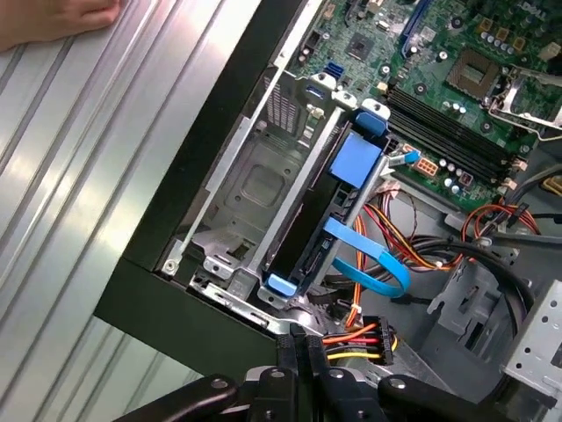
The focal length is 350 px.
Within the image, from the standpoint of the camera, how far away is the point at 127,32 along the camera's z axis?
0.353 m

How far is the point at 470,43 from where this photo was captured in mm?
336

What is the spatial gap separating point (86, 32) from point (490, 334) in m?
0.500

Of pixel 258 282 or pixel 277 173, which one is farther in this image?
pixel 277 173

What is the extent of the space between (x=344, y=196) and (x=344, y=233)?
0.083 ft

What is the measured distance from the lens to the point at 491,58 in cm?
33.6

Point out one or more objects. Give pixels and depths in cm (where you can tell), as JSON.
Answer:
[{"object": "disk", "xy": [310, 220], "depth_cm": 20.2}, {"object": "blue flat cable", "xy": [353, 237]}, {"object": "black plug", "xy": [384, 341], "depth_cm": 17.3}]

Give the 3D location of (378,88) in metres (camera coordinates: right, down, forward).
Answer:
(0.090, -0.117, 0.319)

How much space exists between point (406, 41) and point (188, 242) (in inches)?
11.05

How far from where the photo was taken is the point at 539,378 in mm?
194

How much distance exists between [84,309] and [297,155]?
0.894 ft

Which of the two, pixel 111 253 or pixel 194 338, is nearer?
pixel 194 338

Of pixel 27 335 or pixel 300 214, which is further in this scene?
pixel 27 335

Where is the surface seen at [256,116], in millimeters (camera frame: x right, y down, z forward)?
(-13, -54, 188)

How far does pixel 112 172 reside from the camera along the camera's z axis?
1.169 feet

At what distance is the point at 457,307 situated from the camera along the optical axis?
11.70 inches

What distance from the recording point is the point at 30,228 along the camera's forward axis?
355mm

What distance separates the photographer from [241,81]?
181mm
